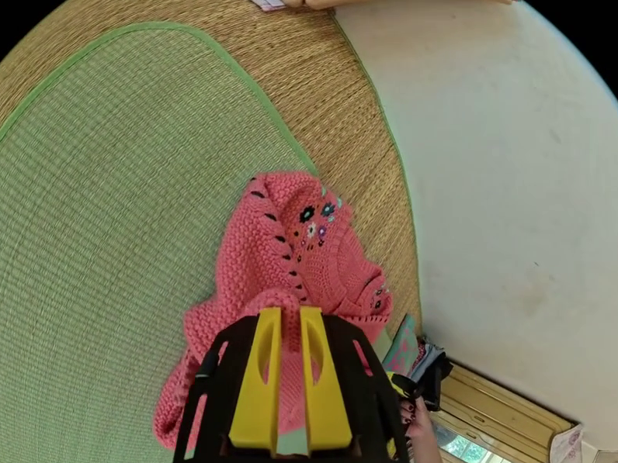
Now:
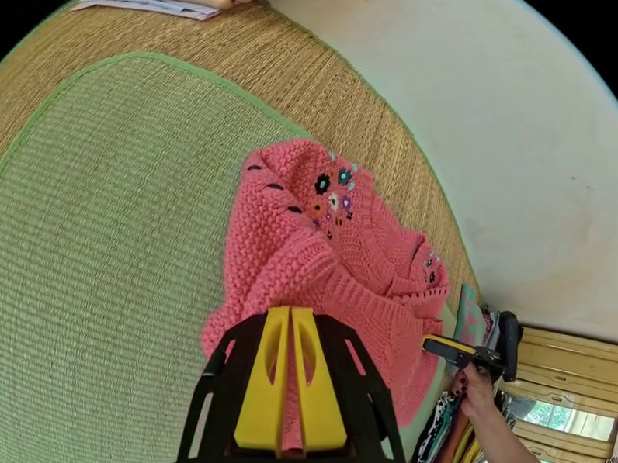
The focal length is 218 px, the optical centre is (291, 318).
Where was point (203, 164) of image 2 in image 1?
[211, 169]
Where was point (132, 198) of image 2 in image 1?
[141, 186]
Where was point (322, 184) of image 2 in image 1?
[307, 214]
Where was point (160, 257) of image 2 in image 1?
[154, 246]
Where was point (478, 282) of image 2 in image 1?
[422, 315]
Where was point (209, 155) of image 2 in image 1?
[219, 162]
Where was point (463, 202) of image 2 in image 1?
[429, 246]
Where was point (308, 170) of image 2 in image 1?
[299, 201]
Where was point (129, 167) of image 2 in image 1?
[146, 155]
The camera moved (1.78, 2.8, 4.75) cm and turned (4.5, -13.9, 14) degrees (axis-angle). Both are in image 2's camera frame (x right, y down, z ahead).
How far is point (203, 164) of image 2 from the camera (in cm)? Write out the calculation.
Match in image 1: (211, 169)
Lens distortion: too large to triangulate
Depth ~ 16.7 cm
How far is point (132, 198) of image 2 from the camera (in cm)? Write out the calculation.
Match in image 1: (141, 186)
Lens distortion: too large to triangulate
Depth ~ 14.1 cm
